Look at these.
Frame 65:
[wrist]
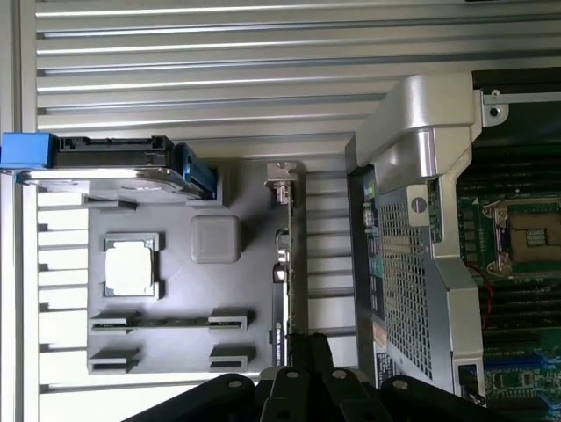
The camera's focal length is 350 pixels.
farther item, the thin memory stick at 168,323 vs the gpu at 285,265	the thin memory stick
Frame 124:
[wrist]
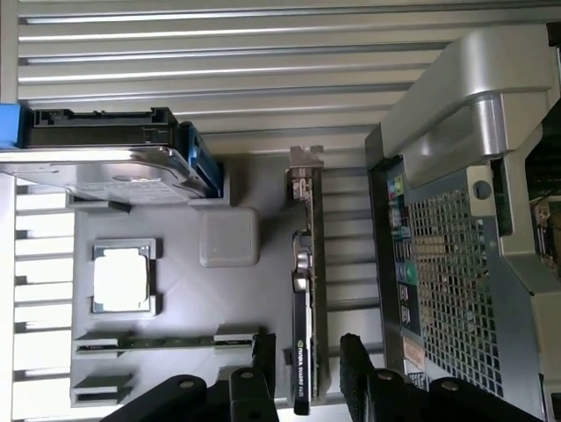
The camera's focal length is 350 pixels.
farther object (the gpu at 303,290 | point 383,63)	point 383,63
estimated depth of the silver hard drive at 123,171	18.3 centimeters
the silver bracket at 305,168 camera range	19.8 centimeters
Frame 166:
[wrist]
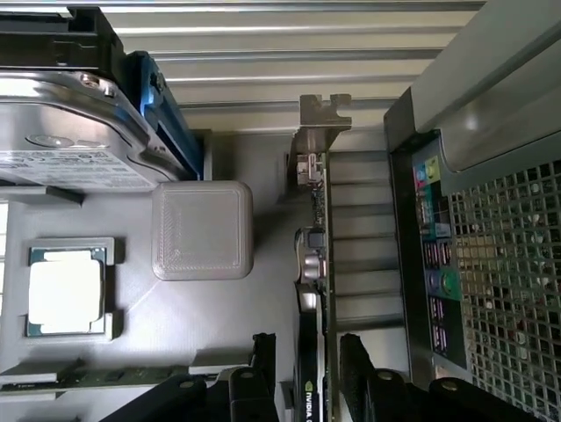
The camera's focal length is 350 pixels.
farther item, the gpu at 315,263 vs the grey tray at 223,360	the grey tray
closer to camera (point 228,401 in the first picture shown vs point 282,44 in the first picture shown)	point 228,401 in the first picture shown
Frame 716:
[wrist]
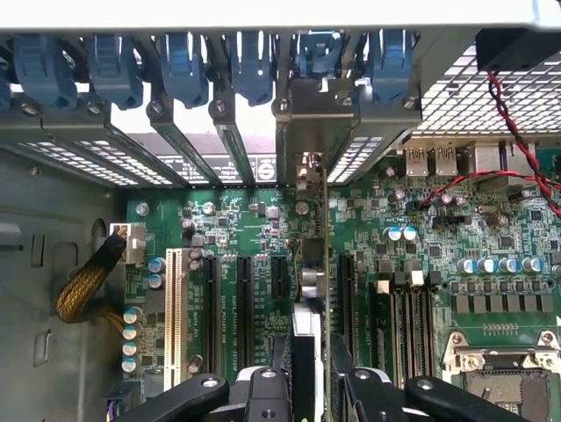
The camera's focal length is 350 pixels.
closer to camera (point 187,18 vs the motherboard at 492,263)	point 187,18
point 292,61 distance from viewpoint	10.9 centimeters
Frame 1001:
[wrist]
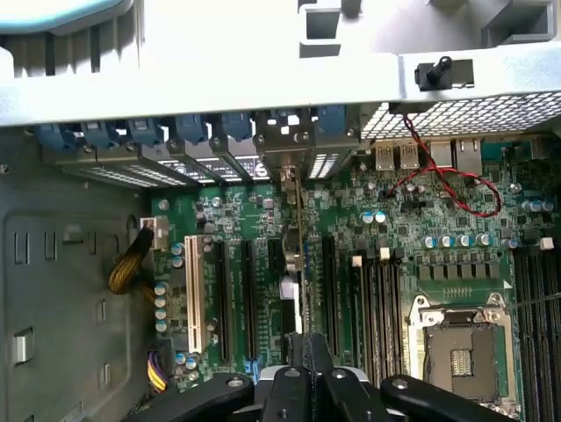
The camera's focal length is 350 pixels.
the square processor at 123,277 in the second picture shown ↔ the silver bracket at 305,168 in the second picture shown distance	18.4 centimeters
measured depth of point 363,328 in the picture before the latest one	21.1 centimeters
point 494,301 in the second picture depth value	16.4 centimeters
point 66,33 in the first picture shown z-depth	36.7 centimeters
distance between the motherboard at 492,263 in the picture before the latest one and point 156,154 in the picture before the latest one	20.0 centimeters
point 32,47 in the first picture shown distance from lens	36.2 centimeters
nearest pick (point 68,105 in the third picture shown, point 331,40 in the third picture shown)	point 68,105 in the third picture shown
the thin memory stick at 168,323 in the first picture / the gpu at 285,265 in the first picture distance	13.8 centimeters
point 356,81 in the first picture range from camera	36.4 centimeters
